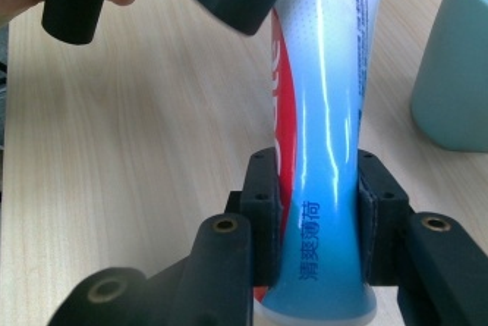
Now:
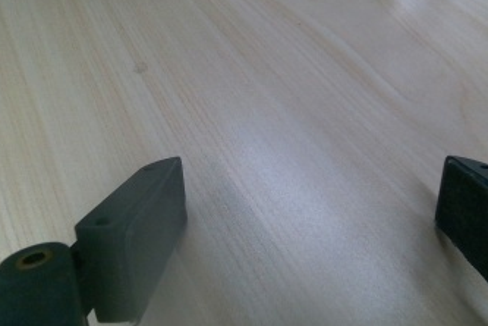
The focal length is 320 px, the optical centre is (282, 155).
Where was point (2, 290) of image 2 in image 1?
on the gripper
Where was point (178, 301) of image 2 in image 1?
out of view
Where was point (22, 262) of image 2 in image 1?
on the gripper
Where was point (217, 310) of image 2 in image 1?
out of view
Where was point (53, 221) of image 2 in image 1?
out of view
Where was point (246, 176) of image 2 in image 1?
out of view
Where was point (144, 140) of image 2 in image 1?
out of view
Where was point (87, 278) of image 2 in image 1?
on the gripper
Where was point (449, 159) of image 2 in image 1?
on the gripper
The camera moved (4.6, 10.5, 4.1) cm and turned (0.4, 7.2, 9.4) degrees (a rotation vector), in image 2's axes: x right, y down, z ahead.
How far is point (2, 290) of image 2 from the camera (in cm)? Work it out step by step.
Same point in image 1: it moves with the camera, so can't triangulate
Depth by eye ≈ 5.1 cm
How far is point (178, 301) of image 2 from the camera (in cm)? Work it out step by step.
Same point in image 1: out of view, so can't triangulate
Depth by eye ≈ 9.3 cm
